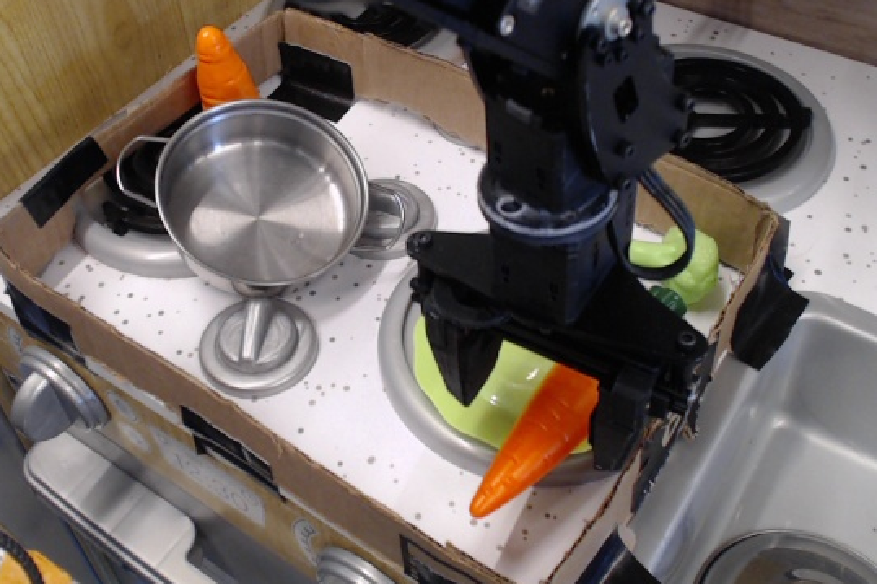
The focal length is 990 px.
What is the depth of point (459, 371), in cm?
34.5
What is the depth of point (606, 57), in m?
0.226
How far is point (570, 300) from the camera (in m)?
0.290
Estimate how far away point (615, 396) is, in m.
0.301
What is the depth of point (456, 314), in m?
0.331
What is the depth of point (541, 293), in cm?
29.5
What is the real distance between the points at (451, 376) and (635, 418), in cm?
7.2
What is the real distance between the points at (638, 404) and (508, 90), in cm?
10.7
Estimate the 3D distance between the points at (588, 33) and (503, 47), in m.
0.022
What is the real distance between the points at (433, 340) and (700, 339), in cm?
9.1
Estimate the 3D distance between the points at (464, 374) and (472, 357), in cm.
0.7
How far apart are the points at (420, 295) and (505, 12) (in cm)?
15.8
